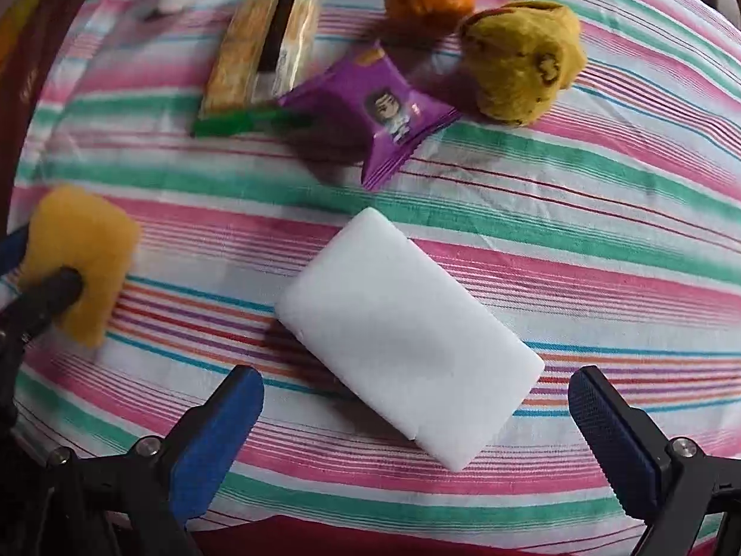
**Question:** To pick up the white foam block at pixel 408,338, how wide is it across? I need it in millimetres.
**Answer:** 54 millimetres

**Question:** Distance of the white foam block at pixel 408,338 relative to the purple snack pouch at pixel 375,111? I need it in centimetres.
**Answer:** 8.6 centimetres

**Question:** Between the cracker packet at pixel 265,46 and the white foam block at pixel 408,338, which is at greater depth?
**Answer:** the cracker packet

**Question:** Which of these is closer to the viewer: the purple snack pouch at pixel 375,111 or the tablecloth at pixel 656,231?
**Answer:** the purple snack pouch

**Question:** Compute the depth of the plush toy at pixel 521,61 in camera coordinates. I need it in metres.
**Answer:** 0.130 metres

